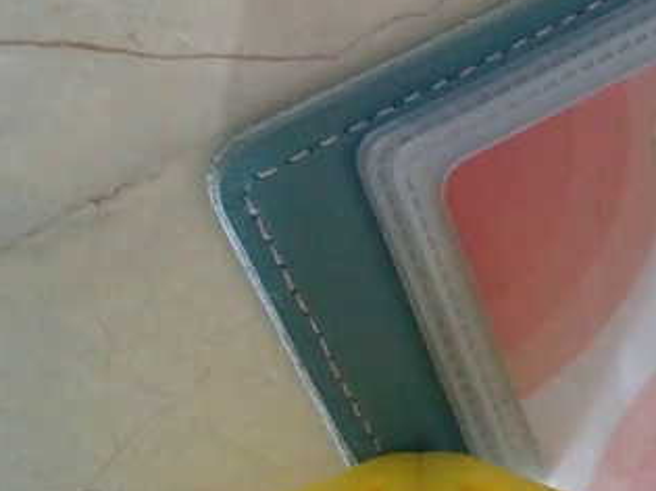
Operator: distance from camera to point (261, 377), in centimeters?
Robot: About 9 cm
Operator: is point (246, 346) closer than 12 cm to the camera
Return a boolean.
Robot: True
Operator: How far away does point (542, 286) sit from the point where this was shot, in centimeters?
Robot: About 8 cm
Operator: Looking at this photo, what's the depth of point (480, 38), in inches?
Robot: About 3 in
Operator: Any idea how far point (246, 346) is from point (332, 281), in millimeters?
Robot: About 11 mm
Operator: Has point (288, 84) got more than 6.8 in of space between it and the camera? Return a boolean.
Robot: False
